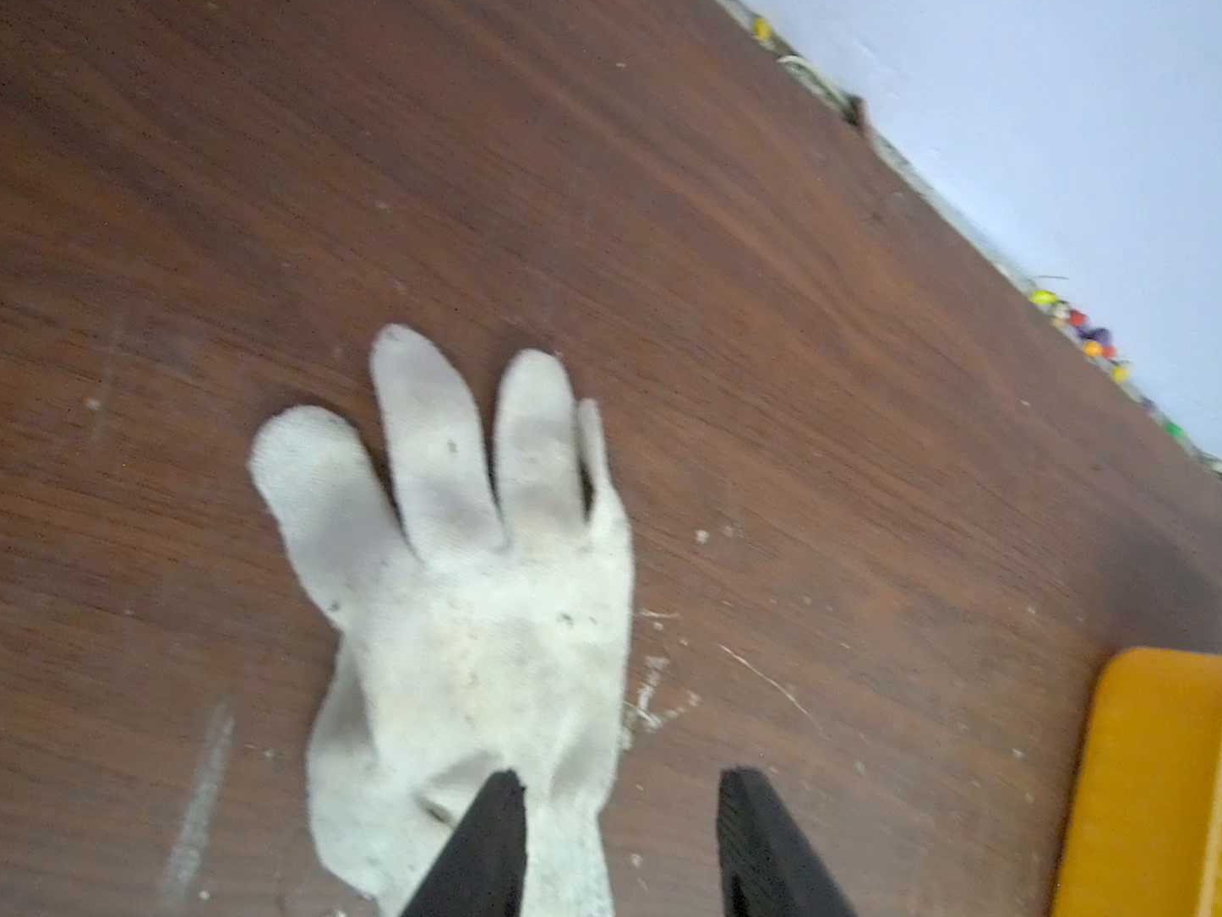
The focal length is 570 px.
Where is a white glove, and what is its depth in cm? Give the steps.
Location: (466, 629)
Edges: (332, 680), (631, 629)
Apparent size = sqrt((631 - 332)**2 + (680 - 629)**2) = 303 px
True size ~ 10.0 cm
Depth = focal length * true size / apparent size = 570 * 10.0 / 303 = 18.8 cm
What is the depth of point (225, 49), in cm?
17.2
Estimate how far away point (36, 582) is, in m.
0.151
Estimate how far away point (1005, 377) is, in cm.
32.7
